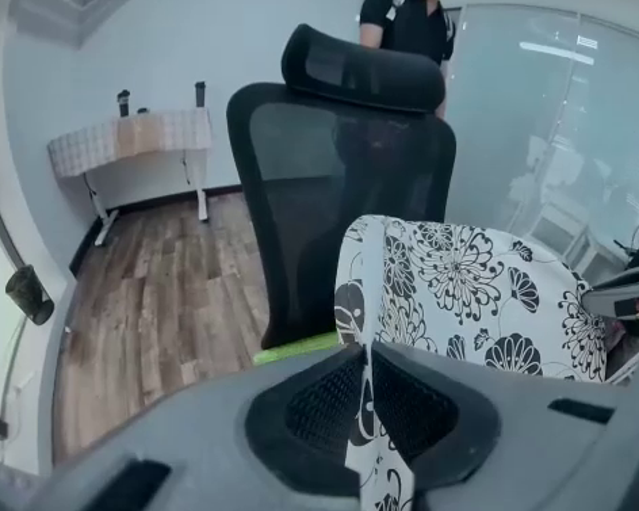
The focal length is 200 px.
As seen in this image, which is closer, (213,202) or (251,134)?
(251,134)

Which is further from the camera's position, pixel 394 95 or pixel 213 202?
pixel 213 202

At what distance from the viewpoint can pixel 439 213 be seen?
0.449 m

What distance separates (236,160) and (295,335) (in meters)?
0.366

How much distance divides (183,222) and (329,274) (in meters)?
1.741

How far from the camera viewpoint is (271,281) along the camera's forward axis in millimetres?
380

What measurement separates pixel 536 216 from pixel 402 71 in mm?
1747

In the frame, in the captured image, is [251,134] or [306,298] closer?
[251,134]

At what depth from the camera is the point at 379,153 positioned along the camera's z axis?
1.239 feet

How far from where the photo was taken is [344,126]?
0.348m

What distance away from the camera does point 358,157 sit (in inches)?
14.57

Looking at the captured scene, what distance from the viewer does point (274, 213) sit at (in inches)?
13.99

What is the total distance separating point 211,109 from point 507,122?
100.52 inches

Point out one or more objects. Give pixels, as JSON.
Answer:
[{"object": "fabric", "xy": [372, 465]}, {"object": "table", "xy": [137, 145]}]

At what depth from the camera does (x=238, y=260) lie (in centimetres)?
135.6

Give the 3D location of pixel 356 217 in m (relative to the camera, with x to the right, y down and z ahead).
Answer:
(0.074, -0.076, 0.400)

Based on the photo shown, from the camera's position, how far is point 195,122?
46.96 inches

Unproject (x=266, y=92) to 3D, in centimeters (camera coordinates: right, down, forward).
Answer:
(-10.4, -27.8, 29.9)
